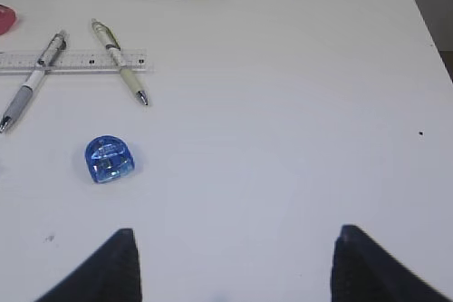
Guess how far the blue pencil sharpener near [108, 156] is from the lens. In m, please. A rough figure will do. Roughly 0.38 metres from the viewpoint.
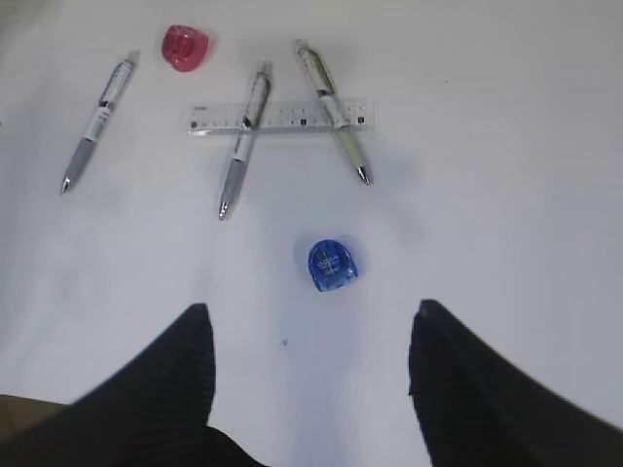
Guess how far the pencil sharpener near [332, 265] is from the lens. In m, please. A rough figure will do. Roughly 0.38 metres from the viewpoint.
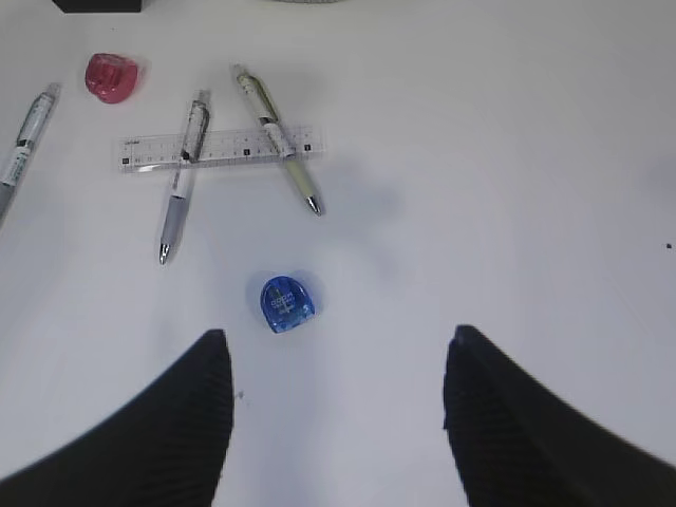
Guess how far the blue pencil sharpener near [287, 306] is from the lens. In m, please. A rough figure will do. Roughly 0.39 metres from the viewpoint.
